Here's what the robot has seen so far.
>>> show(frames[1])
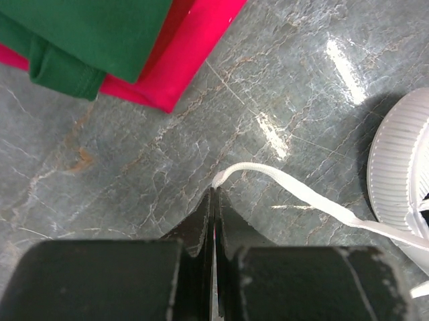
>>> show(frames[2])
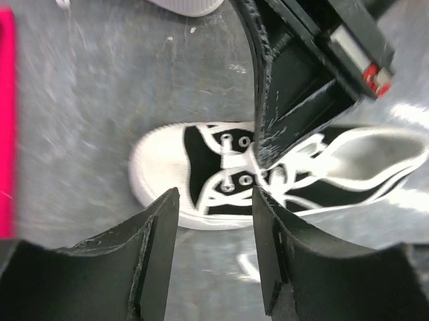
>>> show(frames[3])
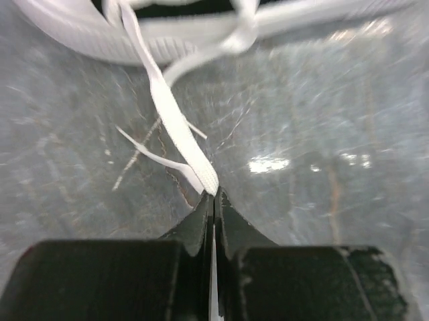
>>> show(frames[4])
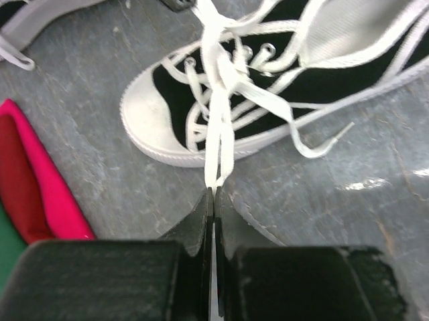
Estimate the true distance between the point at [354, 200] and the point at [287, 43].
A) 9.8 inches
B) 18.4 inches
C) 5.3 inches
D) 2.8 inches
C
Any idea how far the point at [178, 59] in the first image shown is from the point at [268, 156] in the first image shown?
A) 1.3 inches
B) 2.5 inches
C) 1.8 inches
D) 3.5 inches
D
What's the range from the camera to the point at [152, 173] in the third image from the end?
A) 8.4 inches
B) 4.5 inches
A
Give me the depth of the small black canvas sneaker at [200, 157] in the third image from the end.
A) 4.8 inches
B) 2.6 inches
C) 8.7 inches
C
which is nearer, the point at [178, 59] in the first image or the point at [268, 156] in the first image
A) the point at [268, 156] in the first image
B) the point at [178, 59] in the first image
B
